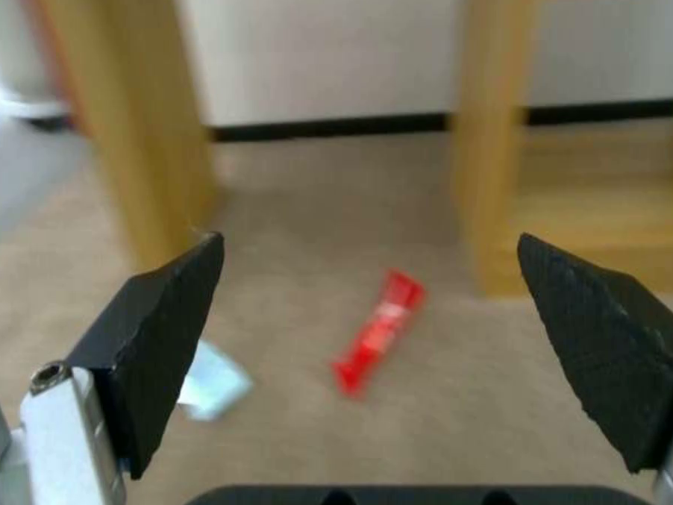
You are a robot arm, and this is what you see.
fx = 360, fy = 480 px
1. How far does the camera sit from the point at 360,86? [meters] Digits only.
1.182
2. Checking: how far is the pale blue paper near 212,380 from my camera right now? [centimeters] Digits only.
60.3
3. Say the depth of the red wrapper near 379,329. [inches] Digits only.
24.5
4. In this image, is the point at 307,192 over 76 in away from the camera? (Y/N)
N
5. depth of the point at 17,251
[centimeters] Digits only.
94.0
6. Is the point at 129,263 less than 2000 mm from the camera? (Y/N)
Y
